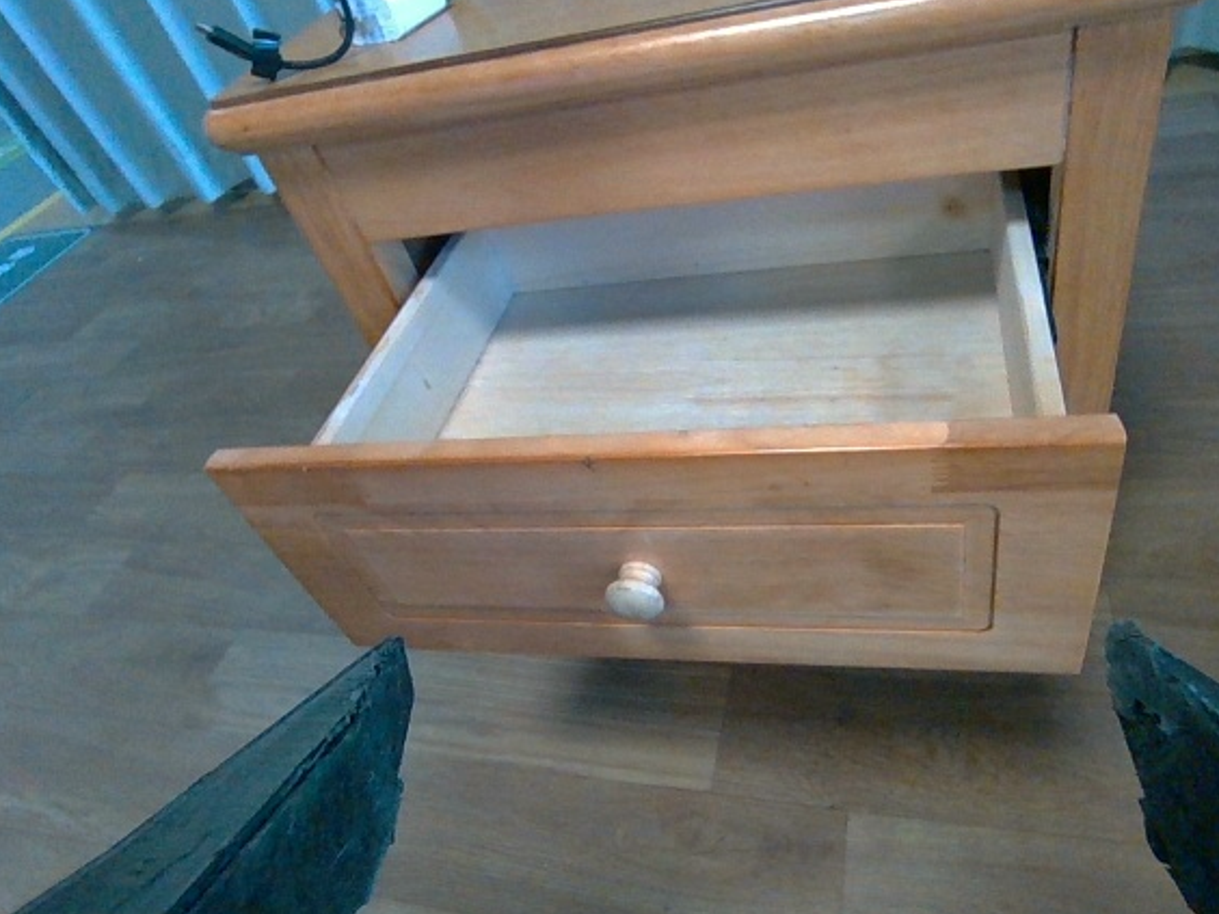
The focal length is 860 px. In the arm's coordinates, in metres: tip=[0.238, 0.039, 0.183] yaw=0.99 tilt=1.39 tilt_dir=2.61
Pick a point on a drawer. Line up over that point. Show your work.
Drawer: pixel (697, 565)
Where the gripper would land: below the image
Gap right in the image ≈ -0.043 m
Gap up in the image ≈ 0.182 m
Image right, in the arm's axes = (cos(yaw), sin(yaw)) = (cos(0.99), sin(0.99)) = (0.549, 0.836)
Image up, in the arm's axes = (-sin(yaw), cos(yaw)) = (-0.836, 0.549)
Move = gap right × image right + gap up × image up = -0.043 × (0.549, 0.836) + 0.182 × (-0.836, 0.549) = (-0.176, 0.064) m
Target = tip + move = (0.238, 0.039) + (-0.176, 0.064) = (0.062, 0.103) m
Length of the move = √((-0.176)² + 0.064²) = 0.187 m
Already lined up (within 0.02 m)? 0.187 ≥ 0.02, so no
